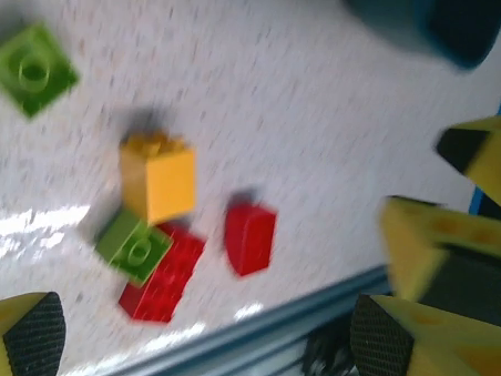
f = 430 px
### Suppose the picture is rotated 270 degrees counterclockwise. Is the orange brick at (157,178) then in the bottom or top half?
top

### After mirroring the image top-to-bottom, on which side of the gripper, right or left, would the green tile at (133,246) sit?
left

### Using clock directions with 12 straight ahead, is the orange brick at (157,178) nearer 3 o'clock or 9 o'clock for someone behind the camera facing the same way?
9 o'clock

